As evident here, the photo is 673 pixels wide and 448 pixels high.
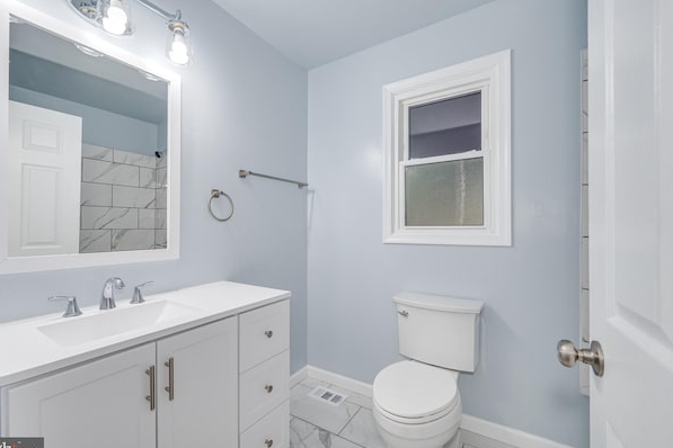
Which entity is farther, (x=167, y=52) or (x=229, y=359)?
(x=167, y=52)

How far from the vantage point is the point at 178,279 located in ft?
4.95

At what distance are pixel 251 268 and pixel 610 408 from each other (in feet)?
5.61

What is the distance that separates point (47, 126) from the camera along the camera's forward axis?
3.65ft

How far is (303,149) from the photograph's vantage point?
2.39 meters

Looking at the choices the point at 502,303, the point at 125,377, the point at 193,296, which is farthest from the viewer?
the point at 502,303

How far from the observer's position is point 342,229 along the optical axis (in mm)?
2266

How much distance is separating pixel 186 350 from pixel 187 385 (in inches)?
4.8

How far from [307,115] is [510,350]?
209 cm

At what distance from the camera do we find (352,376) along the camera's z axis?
2.20m

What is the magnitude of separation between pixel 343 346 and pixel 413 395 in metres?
0.96

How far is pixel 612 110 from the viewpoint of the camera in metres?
0.58

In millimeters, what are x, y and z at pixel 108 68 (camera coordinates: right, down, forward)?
(-985, -674, 1283)

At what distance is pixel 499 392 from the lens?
1.73 meters

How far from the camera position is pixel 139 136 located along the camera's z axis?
140 cm

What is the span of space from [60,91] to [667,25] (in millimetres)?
1700

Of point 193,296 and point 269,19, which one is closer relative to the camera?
point 193,296

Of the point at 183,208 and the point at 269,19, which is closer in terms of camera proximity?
the point at 183,208

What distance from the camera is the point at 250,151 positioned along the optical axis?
194 cm

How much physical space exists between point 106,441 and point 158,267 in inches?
29.4

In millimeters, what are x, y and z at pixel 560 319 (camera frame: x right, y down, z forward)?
(1125, 480, 1576)

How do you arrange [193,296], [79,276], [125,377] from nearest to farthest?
[125,377] → [79,276] → [193,296]

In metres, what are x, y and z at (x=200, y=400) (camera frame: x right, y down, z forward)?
(-0.49, 0.63, 1.08)
